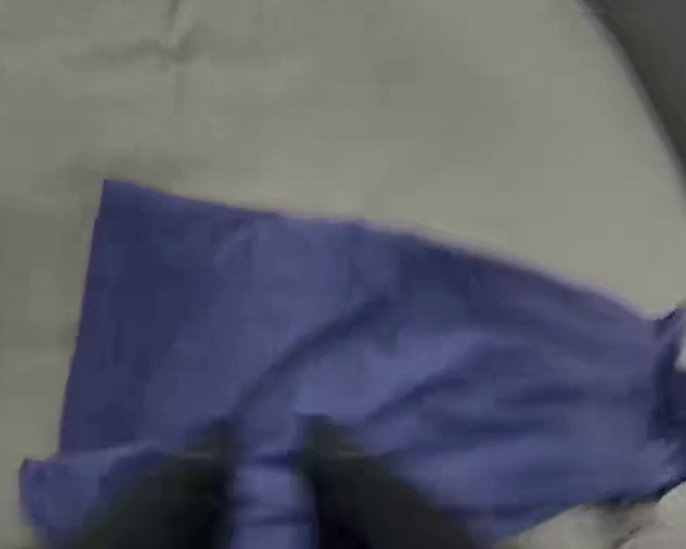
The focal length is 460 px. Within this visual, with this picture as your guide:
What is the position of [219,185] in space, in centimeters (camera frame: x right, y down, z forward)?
(-6.4, -4.6, 22.7)

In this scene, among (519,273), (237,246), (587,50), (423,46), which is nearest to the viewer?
(237,246)

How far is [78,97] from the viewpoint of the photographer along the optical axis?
196 millimetres

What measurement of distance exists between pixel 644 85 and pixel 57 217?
1351mm

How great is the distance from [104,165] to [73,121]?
0.031 meters

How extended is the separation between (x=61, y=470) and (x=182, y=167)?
155 mm

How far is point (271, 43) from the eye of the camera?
11.53 inches

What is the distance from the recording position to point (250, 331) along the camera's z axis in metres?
0.207

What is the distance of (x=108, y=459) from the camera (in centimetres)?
15.3

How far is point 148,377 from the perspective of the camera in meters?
0.175

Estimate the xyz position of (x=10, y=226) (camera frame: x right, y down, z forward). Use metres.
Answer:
(-0.140, -0.017, 0.158)

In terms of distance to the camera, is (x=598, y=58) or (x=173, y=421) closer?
(x=173, y=421)

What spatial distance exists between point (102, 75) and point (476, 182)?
293mm

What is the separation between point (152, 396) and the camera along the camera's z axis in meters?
0.173

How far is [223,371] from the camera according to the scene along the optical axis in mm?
194

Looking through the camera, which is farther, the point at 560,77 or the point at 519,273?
the point at 560,77

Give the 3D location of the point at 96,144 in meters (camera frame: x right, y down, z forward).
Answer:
(-0.120, -0.062, 0.194)

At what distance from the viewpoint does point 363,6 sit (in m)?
0.384

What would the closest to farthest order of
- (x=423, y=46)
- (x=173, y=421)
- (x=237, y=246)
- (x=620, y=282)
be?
(x=173, y=421) < (x=237, y=246) < (x=423, y=46) < (x=620, y=282)

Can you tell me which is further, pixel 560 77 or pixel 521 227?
pixel 560 77

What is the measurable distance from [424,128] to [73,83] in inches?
10.32

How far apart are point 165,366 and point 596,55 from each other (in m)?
1.156

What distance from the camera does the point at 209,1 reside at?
0.275m
